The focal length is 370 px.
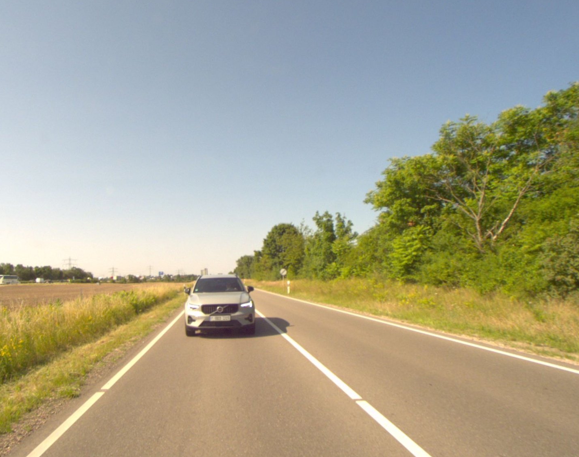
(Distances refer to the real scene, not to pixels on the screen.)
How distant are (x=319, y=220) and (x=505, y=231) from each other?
58.9 feet

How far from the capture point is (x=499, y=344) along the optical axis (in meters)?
9.05

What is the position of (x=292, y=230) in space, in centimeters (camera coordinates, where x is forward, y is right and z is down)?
(5491, -9, 43)

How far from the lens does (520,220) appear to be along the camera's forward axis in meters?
16.9

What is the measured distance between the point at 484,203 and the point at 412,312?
5.49m

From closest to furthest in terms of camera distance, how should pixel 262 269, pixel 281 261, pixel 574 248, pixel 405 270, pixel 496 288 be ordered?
pixel 574 248, pixel 496 288, pixel 405 270, pixel 281 261, pixel 262 269

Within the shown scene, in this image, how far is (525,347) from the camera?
8.78 meters

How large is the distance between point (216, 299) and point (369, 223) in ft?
58.1

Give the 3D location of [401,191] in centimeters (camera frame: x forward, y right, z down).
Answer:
(2062, 540, -170)

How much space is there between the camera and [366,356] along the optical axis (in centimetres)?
748

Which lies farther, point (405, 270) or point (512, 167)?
point (512, 167)

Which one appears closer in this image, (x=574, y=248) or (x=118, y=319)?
(x=574, y=248)

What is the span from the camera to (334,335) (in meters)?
10.0

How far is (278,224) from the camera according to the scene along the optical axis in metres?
55.0

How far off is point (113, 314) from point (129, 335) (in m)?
3.76

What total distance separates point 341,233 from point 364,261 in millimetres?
6208

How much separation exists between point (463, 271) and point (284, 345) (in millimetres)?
10113

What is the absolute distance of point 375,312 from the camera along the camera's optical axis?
15992 mm

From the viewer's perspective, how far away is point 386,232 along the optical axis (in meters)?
23.7

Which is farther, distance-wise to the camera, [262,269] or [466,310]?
[262,269]

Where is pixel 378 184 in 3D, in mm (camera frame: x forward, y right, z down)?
(26415, 5469, -2691)

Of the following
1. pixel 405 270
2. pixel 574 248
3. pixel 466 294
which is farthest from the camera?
pixel 405 270

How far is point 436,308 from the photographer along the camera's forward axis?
595 inches
